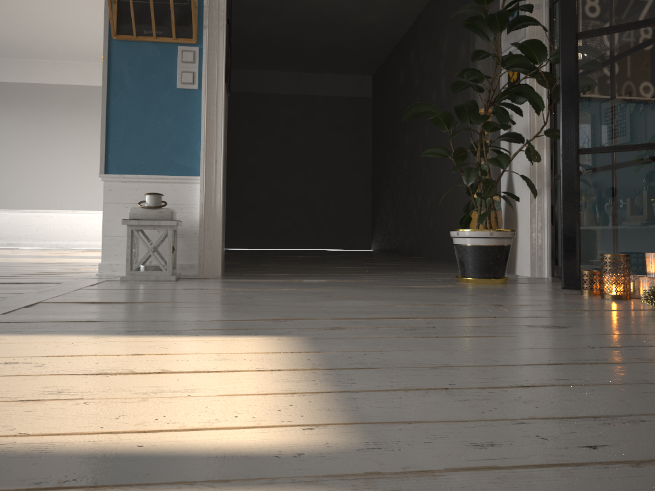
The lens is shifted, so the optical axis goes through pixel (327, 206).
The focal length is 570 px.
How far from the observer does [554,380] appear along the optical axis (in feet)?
3.32

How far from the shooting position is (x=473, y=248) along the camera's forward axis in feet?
10.0

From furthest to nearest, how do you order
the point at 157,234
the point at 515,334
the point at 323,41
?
the point at 323,41
the point at 157,234
the point at 515,334

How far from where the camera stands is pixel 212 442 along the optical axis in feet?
2.30

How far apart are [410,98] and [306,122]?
267cm

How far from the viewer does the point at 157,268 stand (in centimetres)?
305

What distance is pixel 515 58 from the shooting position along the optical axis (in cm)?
309

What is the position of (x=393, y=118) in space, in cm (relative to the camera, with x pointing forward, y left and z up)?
(826, -96, 129)

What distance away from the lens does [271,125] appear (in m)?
9.50

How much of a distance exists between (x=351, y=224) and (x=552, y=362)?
8.44m

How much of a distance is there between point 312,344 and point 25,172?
355 inches

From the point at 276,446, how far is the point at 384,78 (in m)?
8.55

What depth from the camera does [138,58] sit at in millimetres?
3387

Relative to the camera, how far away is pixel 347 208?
31.5 feet

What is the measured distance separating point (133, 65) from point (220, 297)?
180 centimetres

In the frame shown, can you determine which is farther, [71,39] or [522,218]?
[71,39]

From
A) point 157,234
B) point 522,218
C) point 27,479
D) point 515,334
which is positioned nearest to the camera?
point 27,479

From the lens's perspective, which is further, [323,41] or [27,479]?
[323,41]

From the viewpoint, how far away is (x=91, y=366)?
42.5 inches

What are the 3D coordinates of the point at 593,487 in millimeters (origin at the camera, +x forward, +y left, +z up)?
(580, -273, -288)

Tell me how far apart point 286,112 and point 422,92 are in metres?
3.28

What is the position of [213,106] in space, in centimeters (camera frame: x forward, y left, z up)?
(340, 69, 60)

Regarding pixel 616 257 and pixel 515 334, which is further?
pixel 616 257
